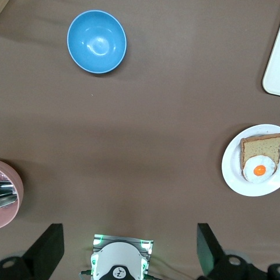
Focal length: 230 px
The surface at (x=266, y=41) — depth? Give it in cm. around 57.9cm
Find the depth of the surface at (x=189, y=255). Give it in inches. around 30.1in
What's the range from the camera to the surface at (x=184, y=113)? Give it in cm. around 62.6cm
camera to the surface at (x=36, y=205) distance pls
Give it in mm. around 693mm
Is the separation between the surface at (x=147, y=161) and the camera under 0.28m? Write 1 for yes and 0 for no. 0
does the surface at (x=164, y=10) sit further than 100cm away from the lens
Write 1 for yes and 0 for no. 0
